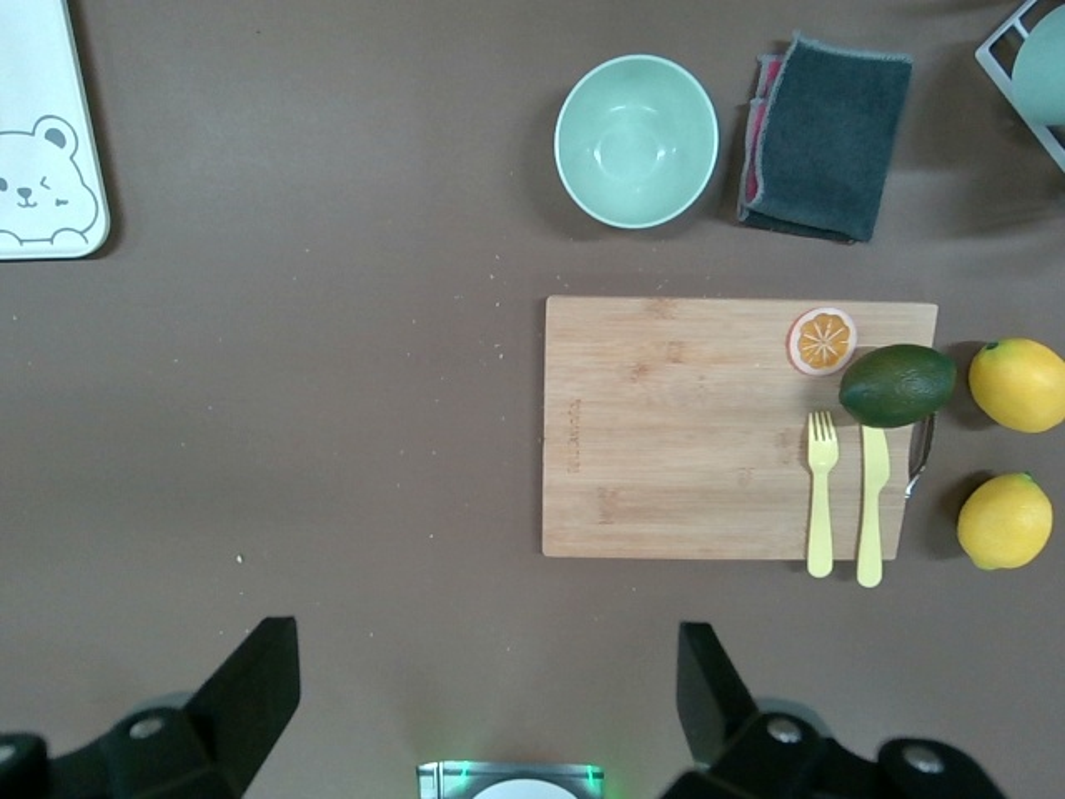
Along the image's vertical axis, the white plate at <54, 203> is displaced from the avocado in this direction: up.
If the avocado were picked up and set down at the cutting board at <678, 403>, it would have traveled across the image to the left.
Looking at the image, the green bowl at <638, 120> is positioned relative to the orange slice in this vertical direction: up.
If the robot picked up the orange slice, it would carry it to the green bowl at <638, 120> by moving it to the left in the frame.
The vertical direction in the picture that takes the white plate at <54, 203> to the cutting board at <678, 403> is down.
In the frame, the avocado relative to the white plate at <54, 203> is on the right.
